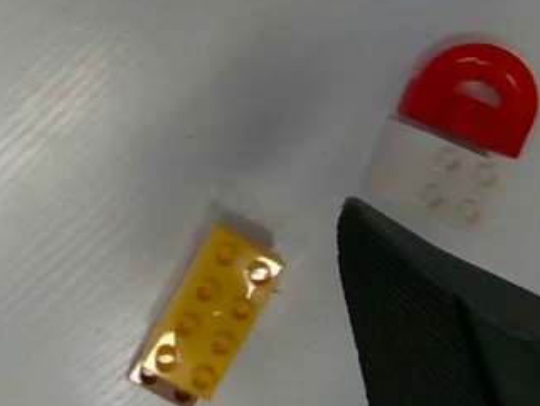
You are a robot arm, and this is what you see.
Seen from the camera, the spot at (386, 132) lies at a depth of 28.2 centimetres.
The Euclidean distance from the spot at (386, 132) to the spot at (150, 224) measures 10.7 centimetres.
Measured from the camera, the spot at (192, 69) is 27.4 centimetres away.
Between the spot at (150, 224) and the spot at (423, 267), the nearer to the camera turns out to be the spot at (423, 267).
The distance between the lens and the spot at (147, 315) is 29.1 centimetres.
